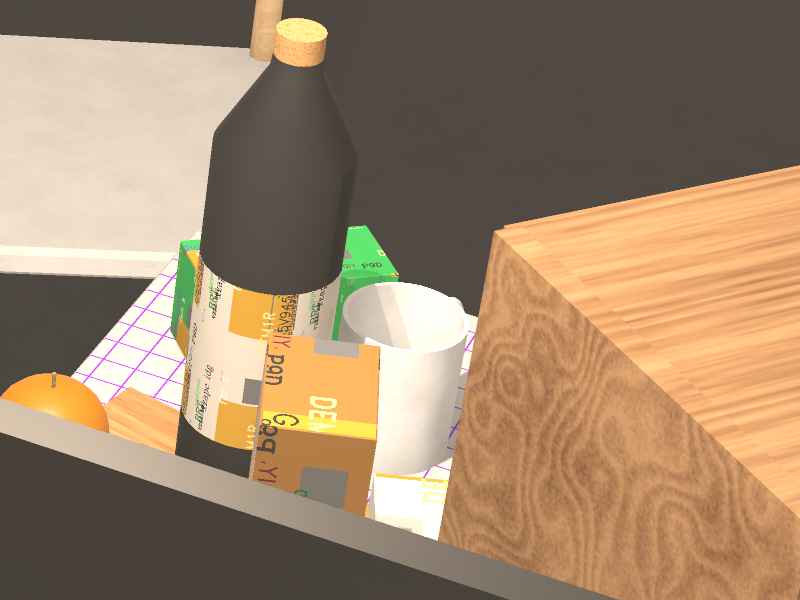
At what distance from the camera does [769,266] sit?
63.76 inches

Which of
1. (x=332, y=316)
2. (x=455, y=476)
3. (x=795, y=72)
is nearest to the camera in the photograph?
(x=455, y=476)

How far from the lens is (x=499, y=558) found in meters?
1.668

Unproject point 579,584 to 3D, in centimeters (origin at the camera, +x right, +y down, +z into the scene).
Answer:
(9.7, 15.4, 160.2)

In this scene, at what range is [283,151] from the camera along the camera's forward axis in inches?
68.14

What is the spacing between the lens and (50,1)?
4.125 meters

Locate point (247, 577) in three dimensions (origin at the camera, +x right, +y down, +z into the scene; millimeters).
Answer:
(-57, 103, 1103)

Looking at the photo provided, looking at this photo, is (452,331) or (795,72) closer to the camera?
(452,331)

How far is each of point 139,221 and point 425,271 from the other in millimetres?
916

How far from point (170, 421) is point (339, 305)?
141 mm

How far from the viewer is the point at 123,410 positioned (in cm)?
192.1

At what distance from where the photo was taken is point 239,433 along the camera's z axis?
6.000 feet

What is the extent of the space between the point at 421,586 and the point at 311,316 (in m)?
0.725

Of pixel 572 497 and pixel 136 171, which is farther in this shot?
pixel 136 171

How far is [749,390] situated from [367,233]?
544 mm

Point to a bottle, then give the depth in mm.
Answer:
(265,242), 1754 mm

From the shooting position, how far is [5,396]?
5.962 feet

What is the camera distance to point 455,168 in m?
3.889
